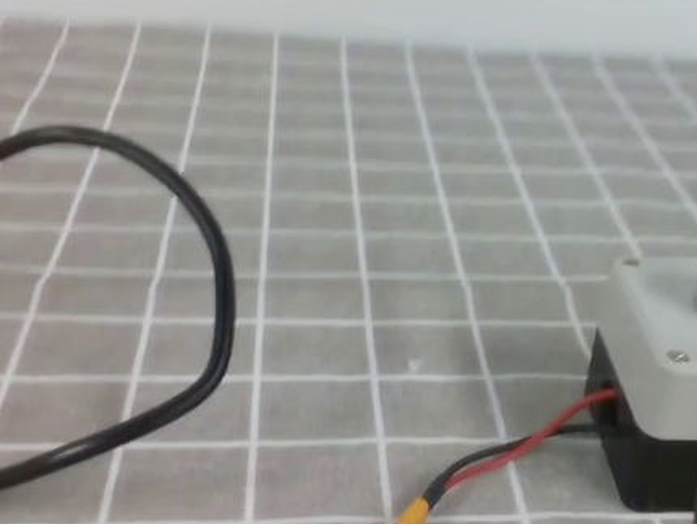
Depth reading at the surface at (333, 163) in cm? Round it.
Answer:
about 58 cm
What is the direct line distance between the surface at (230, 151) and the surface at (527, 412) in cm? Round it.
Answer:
about 27 cm
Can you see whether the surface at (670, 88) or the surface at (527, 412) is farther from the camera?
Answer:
the surface at (670, 88)
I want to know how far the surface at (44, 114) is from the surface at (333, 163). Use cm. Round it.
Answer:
about 19 cm
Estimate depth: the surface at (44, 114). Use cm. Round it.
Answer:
about 62 cm
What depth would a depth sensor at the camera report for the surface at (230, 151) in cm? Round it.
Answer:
about 58 cm
